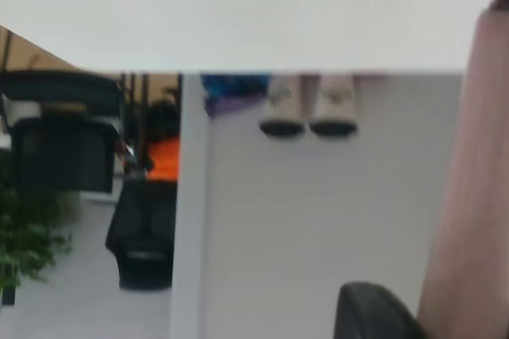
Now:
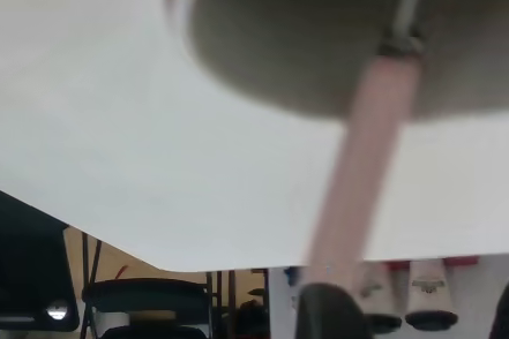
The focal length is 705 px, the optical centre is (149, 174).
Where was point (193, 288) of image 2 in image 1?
[106, 83]
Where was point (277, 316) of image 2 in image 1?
[188, 116]
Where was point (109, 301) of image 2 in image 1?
[20, 90]
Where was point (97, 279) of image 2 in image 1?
[8, 67]
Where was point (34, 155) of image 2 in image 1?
out of view
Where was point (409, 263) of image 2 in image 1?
[321, 72]
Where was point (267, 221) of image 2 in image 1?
[193, 25]
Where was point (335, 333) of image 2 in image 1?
on the gripper
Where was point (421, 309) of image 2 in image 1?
[326, 117]
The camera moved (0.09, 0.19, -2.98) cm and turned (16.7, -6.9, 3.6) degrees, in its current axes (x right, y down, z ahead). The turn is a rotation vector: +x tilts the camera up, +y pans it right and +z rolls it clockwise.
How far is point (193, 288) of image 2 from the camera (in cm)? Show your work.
Match in image 1: (106, 83)
Lens distortion: small
Corrected for the turn = (106, 83) rotated by (-16.7, 6.9, -3.6) degrees = (192, 290)
Shift in y = 290 - 288 = 2 px, too small to triangulate
Depth by eye ≈ 232.7 cm
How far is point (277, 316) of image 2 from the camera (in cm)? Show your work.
Match in image 1: (188, 116)
Lens distortion: small
Corrected for the turn = (188, 116) rotated by (-16.7, 6.9, -3.6) degrees = (279, 319)
Shift in y = 319 - 316 = 3 px, too small to triangulate
Depth by eye ≈ 135.8 cm
